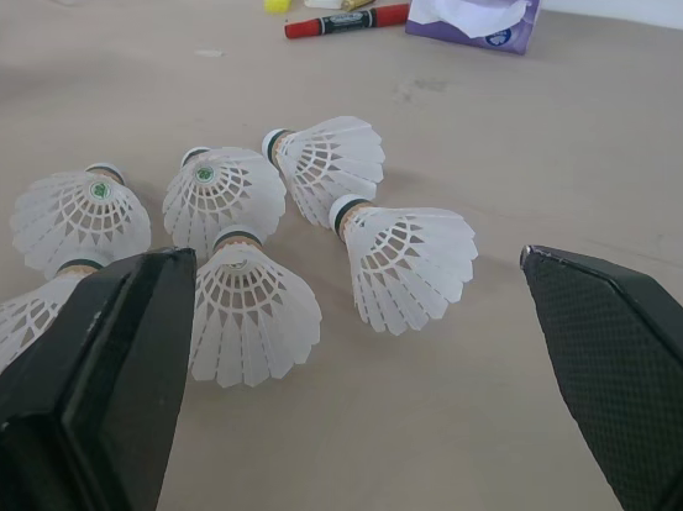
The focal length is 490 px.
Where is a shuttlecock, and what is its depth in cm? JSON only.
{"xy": [331, 159], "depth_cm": 26.2}
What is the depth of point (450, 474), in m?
0.159
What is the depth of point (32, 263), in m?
0.226
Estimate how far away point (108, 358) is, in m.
0.061
